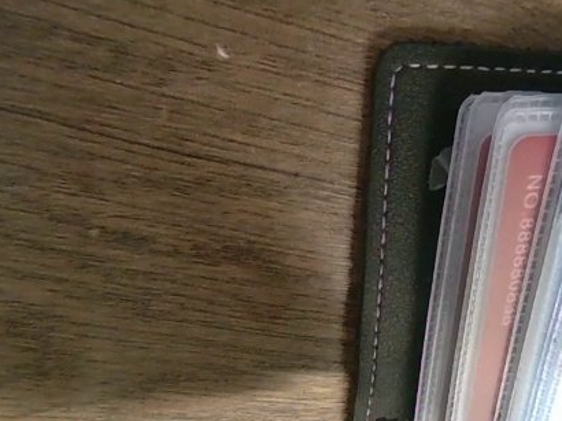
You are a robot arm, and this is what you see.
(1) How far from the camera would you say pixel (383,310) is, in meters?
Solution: Around 0.102 meters.
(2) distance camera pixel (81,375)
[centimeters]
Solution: 9.9 centimeters from the camera.
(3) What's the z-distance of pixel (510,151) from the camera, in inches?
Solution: That's 3.0 inches.
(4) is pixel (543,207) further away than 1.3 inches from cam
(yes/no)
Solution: yes
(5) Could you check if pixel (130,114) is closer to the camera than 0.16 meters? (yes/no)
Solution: yes
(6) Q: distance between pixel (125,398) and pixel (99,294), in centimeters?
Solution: Straight line: 2.2 centimeters.
